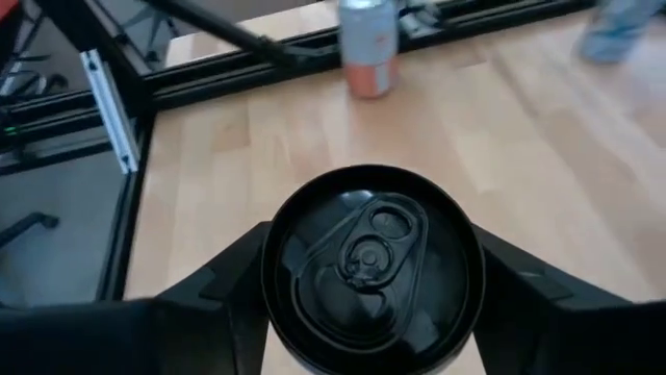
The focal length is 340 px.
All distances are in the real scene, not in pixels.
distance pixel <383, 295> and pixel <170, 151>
439 millimetres

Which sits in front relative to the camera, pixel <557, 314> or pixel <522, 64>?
Pixel <557, 314>

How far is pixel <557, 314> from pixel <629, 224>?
332 millimetres

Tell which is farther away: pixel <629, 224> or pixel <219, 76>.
Pixel <219, 76>

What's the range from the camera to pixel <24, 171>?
1705 millimetres

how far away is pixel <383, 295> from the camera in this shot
82 millimetres

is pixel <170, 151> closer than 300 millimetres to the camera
No

